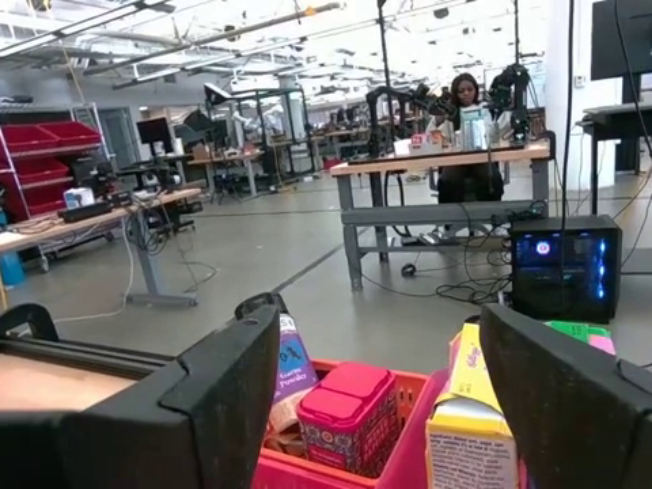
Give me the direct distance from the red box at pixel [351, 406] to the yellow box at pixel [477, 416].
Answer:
0.10 meters
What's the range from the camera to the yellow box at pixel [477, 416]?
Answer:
0.19 meters
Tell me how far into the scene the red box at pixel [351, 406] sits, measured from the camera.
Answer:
0.27 meters
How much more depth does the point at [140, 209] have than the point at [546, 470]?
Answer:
2.64 meters
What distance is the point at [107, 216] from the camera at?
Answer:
2.50 meters
